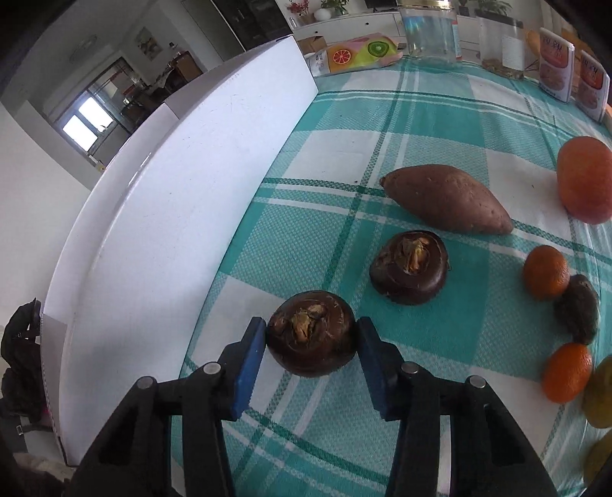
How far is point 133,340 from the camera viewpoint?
0.12m

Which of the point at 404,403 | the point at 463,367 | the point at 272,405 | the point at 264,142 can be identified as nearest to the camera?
the point at 404,403

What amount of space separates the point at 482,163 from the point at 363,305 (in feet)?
0.50

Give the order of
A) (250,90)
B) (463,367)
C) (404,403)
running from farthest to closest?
(250,90), (463,367), (404,403)

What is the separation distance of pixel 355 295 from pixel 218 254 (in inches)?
4.55

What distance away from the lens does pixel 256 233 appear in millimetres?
188

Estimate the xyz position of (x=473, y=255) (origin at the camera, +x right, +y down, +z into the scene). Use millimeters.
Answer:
(100, -5, 119)

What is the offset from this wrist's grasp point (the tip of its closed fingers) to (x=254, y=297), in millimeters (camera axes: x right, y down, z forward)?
(-40, -12, 33)

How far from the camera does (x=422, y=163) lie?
0.525 feet

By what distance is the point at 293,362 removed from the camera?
0.10 meters

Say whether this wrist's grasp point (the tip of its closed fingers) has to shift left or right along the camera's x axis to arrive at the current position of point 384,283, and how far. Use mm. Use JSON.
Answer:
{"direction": "right", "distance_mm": 38}

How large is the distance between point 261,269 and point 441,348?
0.13m

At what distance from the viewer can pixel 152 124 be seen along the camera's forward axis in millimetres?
309

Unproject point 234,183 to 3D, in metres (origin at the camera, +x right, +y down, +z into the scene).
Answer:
(-0.064, -0.067, 0.183)

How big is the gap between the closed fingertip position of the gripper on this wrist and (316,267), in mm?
42

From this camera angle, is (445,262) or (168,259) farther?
(168,259)

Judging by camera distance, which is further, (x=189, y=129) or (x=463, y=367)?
(x=189, y=129)

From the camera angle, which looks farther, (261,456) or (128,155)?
(128,155)

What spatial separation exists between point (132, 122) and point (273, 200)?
527.6cm

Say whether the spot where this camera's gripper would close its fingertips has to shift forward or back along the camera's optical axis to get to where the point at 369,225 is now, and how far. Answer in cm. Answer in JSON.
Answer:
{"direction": "forward", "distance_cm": 2.5}

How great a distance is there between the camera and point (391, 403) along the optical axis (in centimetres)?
6.5

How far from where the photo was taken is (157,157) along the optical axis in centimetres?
11.5

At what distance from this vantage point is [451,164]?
15.0 cm

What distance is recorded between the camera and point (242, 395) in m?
0.07

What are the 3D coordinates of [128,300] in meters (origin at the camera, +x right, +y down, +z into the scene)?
(-0.113, 0.023, 0.114)

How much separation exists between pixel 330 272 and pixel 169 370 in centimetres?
14.6

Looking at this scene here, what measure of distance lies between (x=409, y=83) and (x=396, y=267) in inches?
10.61
